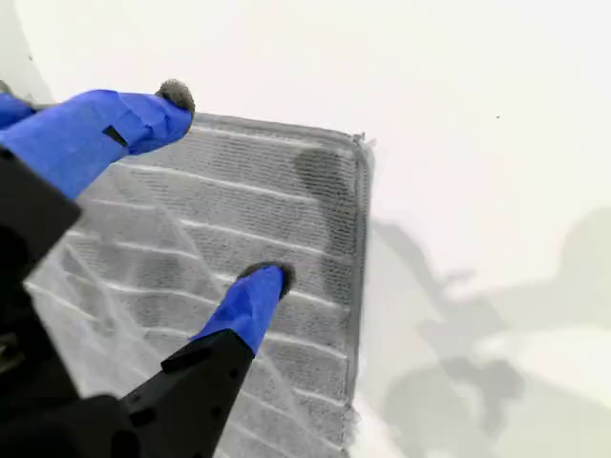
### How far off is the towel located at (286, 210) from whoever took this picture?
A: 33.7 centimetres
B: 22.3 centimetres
B

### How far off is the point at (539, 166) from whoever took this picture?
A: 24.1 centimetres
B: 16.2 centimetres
B

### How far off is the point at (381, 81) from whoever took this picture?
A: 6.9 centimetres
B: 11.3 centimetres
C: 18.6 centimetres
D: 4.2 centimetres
C

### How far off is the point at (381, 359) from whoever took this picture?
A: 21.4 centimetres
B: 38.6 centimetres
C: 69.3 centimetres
A

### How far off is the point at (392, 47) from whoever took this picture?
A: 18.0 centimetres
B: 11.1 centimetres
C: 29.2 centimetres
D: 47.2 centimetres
A

